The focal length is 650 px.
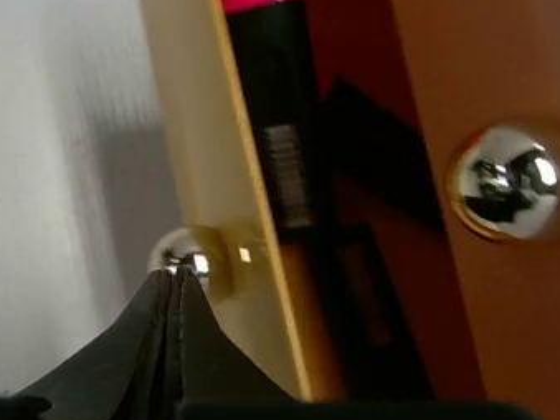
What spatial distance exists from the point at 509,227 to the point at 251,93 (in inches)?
3.61

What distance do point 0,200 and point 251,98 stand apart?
0.158 m

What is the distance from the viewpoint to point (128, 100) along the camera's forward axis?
12.26 inches

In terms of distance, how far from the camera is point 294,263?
191 mm

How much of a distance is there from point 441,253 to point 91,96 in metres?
0.186

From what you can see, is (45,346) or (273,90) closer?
(273,90)

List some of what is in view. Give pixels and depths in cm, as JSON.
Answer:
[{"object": "yellow drawer", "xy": [199, 105], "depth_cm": 16.7}]

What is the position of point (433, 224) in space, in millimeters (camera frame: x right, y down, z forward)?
(46, 4, 205)

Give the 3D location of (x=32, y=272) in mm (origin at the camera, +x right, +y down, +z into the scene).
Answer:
(-114, 28, 285)

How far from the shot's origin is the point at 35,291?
11.19 inches

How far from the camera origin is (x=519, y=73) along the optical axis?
0.130 m

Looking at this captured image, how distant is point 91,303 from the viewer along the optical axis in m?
0.291

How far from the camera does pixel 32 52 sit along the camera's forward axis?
0.301 meters

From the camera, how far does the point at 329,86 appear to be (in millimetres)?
210

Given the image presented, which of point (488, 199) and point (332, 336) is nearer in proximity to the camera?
point (488, 199)

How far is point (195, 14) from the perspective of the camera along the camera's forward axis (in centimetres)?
15.5

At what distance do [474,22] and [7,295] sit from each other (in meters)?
0.230

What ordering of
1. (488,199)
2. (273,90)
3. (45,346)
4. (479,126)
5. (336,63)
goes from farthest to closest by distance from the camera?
1. (45,346)
2. (336,63)
3. (273,90)
4. (479,126)
5. (488,199)
